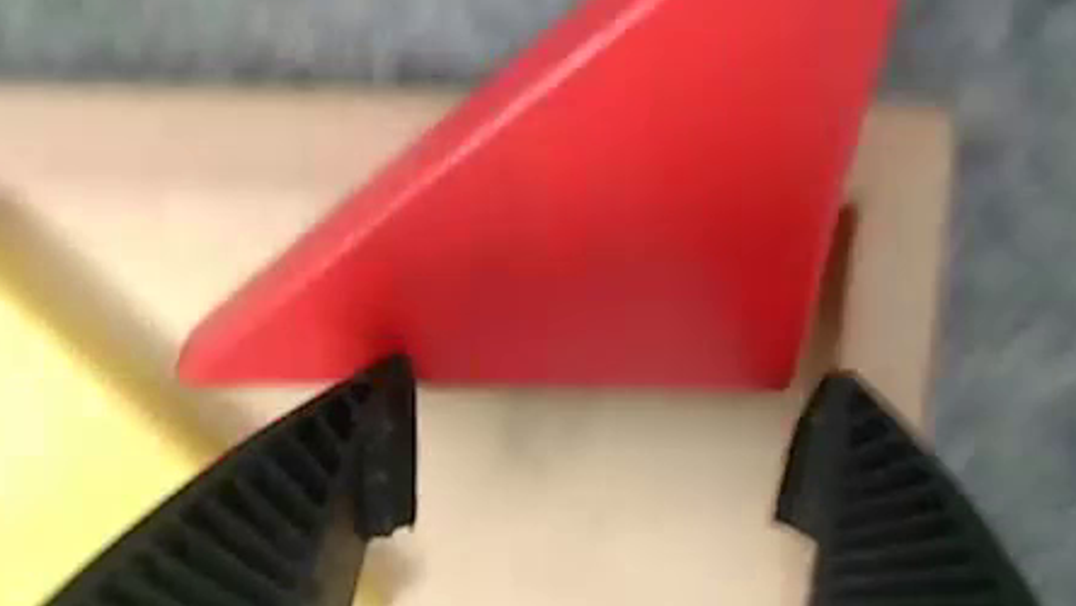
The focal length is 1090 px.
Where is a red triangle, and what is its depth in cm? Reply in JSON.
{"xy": [619, 212], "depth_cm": 11.5}
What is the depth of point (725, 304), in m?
0.120
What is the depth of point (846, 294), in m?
0.124
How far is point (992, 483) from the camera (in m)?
0.136
